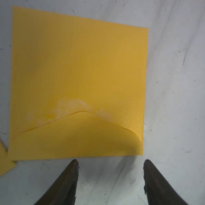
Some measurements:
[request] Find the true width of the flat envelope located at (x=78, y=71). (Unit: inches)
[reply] About 4.4 inches, judging by the image.
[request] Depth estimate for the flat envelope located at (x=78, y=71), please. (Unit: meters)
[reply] The flat envelope located at (x=78, y=71) sits about 0.097 meters away.
